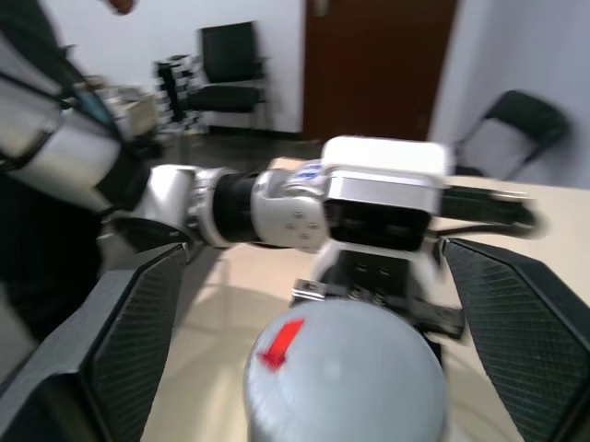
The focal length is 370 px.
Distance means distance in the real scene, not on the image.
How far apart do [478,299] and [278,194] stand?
19.4 centimetres

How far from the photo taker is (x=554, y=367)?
2.44 inches

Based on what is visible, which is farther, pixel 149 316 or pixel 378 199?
pixel 378 199

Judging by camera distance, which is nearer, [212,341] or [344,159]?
[344,159]

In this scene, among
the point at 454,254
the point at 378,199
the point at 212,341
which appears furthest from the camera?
the point at 212,341

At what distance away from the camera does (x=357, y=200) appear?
14.1 cm

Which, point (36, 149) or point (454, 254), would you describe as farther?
point (36, 149)

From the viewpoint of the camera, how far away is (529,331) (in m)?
0.068

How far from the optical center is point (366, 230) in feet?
0.524

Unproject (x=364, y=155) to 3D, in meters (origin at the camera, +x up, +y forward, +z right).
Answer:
(0.026, 0.151, 0.031)

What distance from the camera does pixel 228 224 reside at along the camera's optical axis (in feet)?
0.944

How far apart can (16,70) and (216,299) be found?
0.851 feet

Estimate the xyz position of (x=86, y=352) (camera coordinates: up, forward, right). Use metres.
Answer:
(-0.021, 0.056, -0.031)

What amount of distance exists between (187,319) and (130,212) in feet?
0.439

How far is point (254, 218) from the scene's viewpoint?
276mm

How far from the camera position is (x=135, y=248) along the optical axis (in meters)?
0.310

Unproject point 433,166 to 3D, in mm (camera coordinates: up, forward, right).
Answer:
(21, 144, 57)

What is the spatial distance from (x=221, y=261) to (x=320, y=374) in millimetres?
366

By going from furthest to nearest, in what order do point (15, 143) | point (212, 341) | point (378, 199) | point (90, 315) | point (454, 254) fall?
point (212, 341) → point (15, 143) → point (378, 199) → point (454, 254) → point (90, 315)

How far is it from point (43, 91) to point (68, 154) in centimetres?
4.5

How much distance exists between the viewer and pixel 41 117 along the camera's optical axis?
0.247m

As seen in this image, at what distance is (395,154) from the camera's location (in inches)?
5.88

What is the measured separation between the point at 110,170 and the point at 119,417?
249 mm
